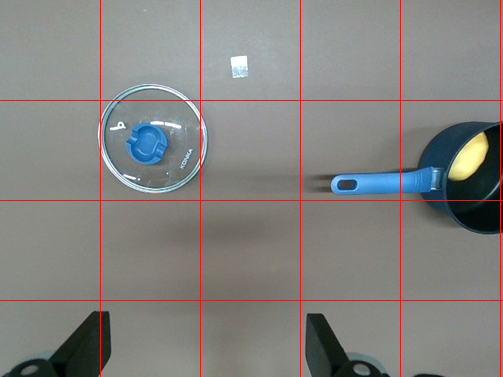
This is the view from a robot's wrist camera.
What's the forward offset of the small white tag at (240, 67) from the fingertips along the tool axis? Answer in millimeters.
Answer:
Something like 366 mm.
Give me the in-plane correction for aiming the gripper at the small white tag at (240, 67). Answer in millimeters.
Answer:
The offset is 25 mm to the right and 224 mm up.
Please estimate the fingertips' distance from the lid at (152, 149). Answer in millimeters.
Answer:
Estimated at 363 mm.
